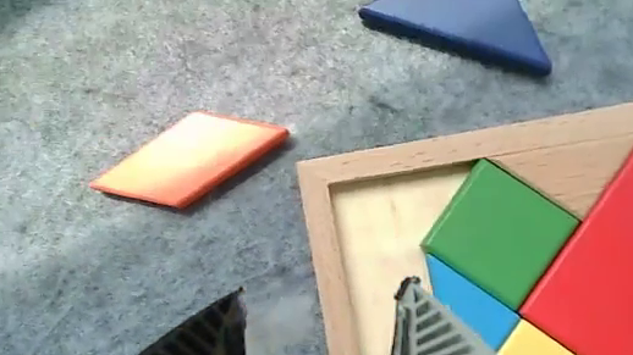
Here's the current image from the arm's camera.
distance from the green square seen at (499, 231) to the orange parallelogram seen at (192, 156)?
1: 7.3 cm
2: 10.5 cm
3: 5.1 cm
2
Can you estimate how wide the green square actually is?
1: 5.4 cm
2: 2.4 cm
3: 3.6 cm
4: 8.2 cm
3
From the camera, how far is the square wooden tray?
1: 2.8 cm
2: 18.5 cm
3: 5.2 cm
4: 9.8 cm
2
